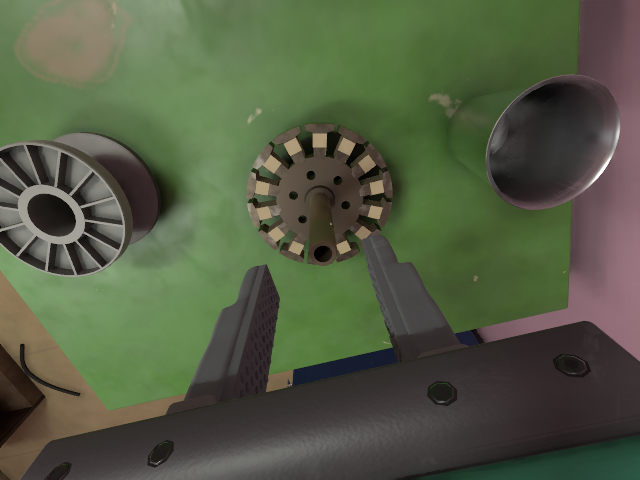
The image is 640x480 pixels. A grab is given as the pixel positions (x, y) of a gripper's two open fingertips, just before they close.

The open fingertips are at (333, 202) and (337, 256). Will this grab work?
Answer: No

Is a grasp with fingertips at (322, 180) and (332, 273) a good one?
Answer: Yes

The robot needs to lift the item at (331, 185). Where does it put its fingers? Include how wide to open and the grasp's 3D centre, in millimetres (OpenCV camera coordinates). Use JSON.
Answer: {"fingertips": [[273, 221], [368, 239]], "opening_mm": 57, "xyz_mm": [1, -6, 195]}

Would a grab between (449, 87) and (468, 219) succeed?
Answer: No

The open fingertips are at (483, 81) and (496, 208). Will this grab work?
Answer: Yes

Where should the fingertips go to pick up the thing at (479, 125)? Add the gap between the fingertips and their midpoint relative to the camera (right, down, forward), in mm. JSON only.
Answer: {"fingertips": [[492, 206], [554, 64]], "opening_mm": 90, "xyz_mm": [130, -64, 214]}

